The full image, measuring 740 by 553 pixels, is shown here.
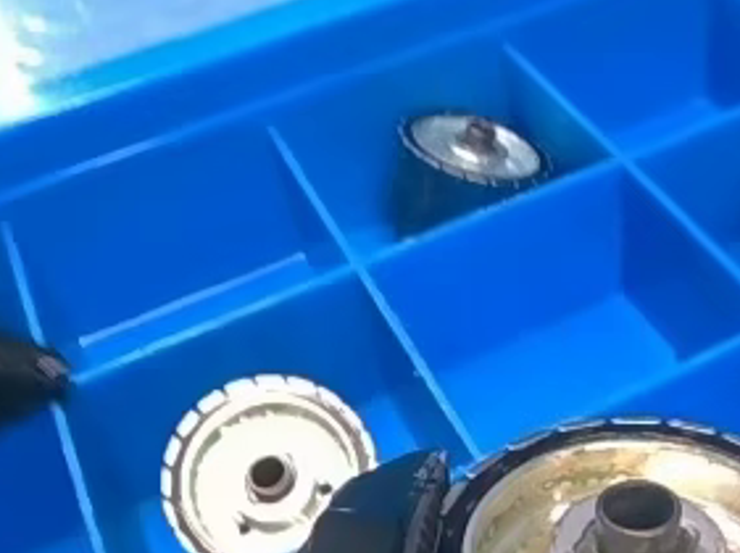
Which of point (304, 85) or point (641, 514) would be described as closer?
point (641, 514)

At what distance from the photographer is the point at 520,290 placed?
0.196 metres

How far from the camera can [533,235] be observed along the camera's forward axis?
18.9 cm

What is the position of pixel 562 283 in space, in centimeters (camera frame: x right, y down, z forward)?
(3.7, 0.1, 19.9)

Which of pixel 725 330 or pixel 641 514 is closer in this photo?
pixel 641 514

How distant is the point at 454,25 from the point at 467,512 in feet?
0.454

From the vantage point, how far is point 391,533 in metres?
0.079

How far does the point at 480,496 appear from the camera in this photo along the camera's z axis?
0.291ft

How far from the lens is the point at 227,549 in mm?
162

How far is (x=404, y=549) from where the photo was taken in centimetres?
7.8

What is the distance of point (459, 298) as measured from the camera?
191 mm

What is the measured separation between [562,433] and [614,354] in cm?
10.9

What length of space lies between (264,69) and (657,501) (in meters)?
0.135

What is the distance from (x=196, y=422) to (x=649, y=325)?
3.49 inches

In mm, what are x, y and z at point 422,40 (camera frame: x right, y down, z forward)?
(11, -45, 207)

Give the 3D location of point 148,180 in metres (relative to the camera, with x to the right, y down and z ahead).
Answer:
(-0.039, -0.017, 0.197)

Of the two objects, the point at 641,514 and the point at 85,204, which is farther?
the point at 85,204

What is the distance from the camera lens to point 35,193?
0.619ft

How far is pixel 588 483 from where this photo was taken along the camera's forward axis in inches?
3.57

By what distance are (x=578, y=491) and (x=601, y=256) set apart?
4.51 inches

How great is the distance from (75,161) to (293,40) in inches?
1.72
